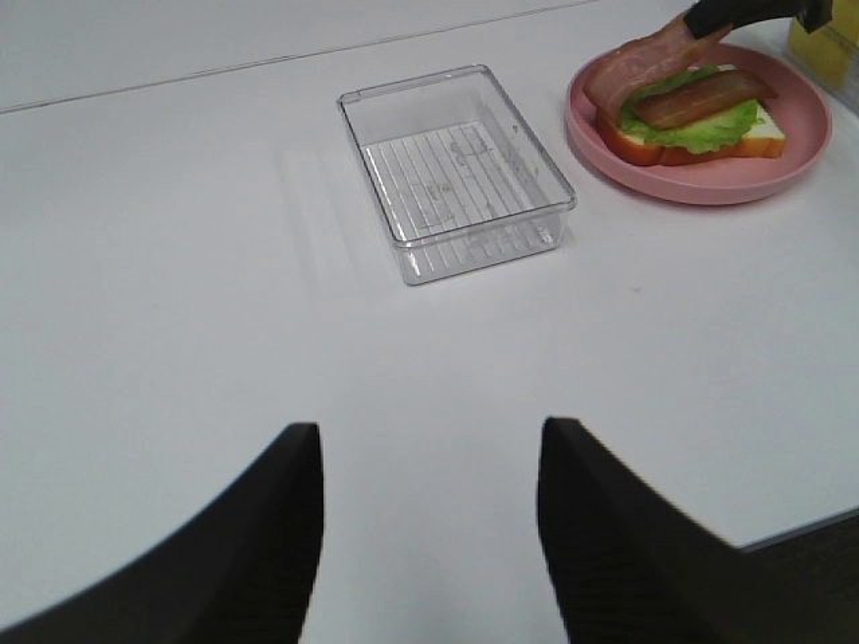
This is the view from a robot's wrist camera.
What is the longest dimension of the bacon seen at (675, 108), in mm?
~107 mm
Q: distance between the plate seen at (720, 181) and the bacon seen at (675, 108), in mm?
~72 mm
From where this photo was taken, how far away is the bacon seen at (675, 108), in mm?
~544 mm
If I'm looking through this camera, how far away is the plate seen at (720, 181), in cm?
~52.6 cm
